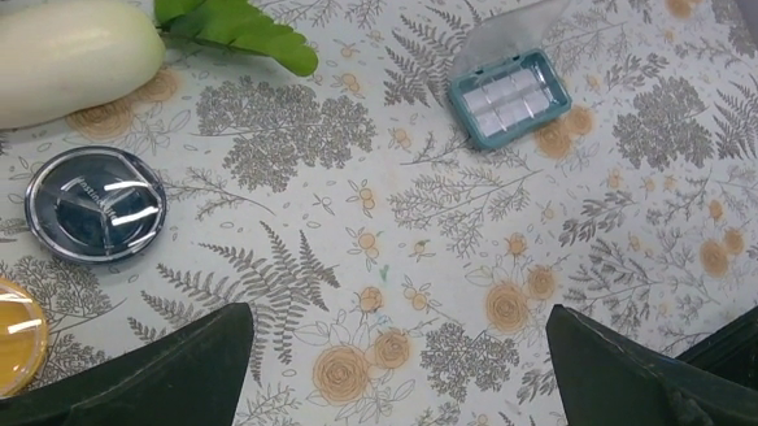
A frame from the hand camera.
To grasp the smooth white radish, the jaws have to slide left.
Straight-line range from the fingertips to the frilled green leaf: 29.5 centimeters.
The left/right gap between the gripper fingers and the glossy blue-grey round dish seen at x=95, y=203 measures 18.6 centimeters left.
